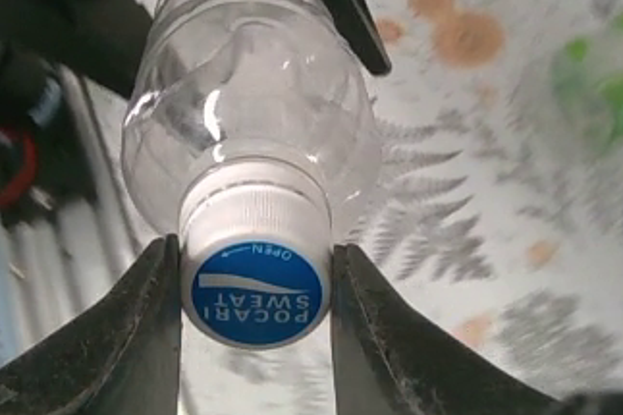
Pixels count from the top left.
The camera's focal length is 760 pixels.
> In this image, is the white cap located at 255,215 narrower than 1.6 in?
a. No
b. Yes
b
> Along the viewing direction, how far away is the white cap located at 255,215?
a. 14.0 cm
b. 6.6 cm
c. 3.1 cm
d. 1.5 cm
a
